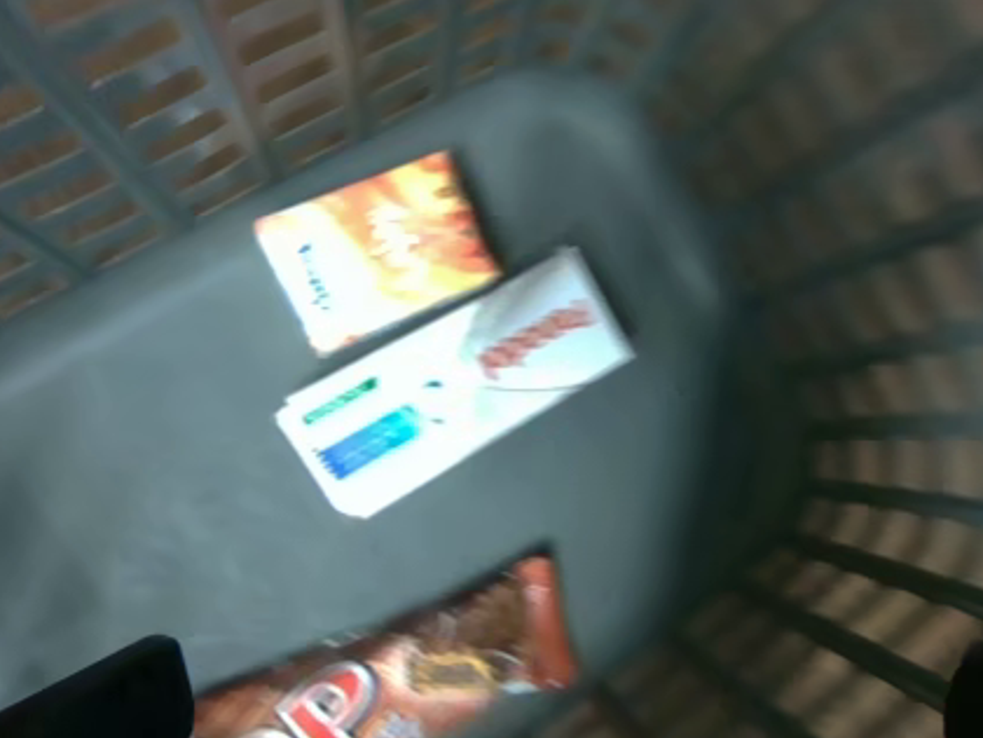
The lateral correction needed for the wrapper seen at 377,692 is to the left.
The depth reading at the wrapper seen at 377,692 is 0.277 m.
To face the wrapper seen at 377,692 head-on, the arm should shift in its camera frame down.
